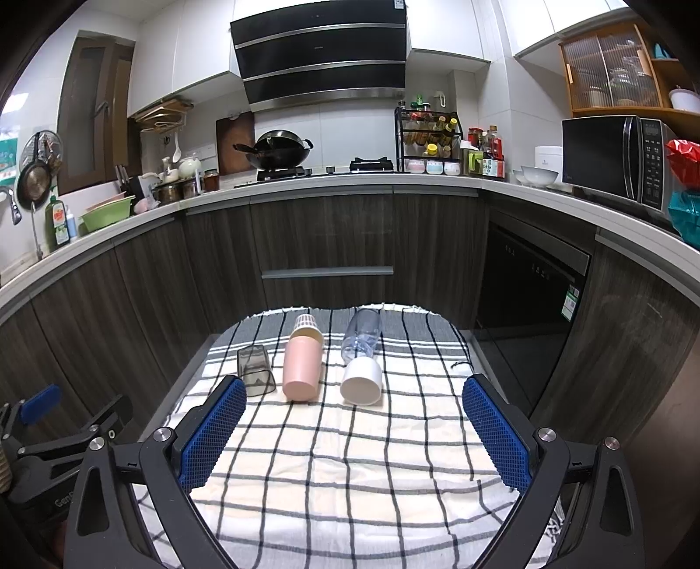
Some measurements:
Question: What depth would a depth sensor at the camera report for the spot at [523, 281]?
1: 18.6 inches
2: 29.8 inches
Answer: 2: 29.8 inches

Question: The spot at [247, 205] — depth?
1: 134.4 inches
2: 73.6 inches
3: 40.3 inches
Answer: 3: 40.3 inches

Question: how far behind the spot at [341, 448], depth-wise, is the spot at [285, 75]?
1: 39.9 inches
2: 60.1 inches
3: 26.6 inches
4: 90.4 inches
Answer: 3: 26.6 inches

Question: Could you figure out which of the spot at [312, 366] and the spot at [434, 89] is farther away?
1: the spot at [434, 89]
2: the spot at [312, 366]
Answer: 1: the spot at [434, 89]

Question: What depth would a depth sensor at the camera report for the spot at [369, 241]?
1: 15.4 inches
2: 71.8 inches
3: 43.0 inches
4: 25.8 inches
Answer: 3: 43.0 inches

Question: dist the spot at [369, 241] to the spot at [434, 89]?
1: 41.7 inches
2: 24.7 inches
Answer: 1: 41.7 inches

